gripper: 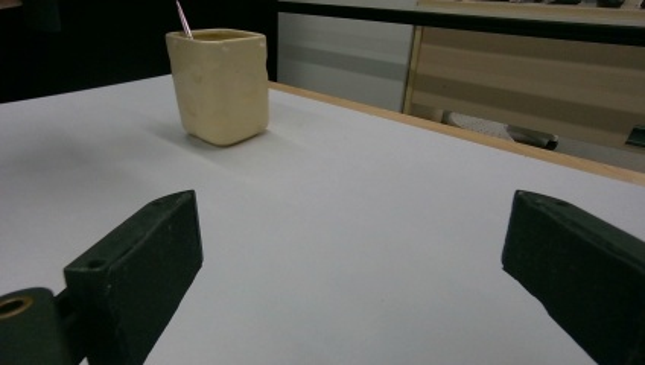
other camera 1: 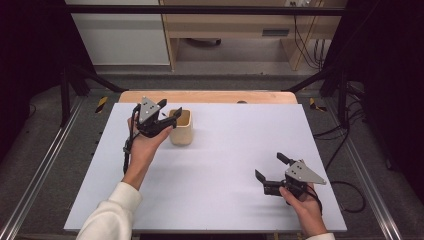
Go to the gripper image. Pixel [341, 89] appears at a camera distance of 1667 millimetres.
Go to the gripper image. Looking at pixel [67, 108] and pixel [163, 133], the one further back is pixel [67, 108].
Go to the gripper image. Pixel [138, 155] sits 337 millimetres from the camera.
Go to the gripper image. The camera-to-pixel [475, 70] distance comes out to 1318 millimetres.
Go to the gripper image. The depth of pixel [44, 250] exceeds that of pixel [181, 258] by 137 millimetres.
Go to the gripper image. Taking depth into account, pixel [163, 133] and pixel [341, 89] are 1371 millimetres apart.
